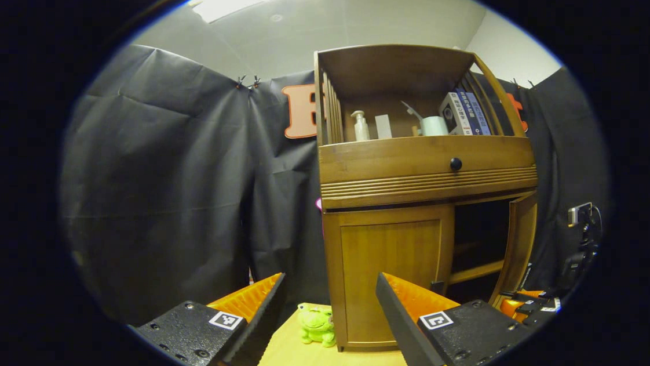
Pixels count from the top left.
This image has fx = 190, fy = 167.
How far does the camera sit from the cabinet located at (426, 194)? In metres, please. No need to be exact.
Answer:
About 0.32 metres from the camera.
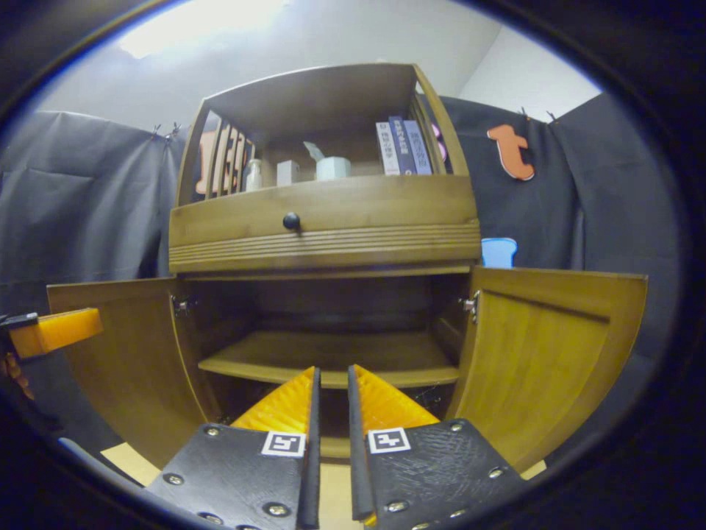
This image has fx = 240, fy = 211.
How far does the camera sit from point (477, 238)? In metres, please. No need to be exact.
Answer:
About 0.31 metres from the camera.
